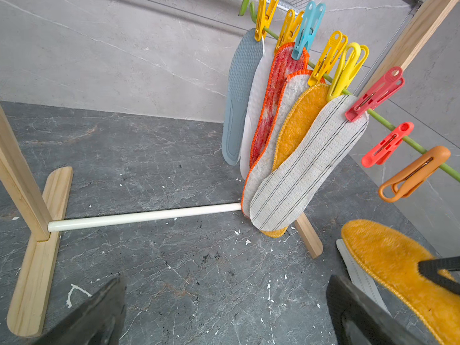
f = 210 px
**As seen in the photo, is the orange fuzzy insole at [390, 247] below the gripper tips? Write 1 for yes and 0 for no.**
0

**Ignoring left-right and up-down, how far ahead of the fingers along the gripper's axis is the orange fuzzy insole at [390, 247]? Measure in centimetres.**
approx. 13.3 cm

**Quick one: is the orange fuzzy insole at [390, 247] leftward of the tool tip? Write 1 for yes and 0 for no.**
0

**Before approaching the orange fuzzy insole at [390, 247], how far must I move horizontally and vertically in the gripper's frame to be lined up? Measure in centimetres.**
right by 20.8 cm, then down by 10.6 cm

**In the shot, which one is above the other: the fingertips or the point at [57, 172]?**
the point at [57, 172]

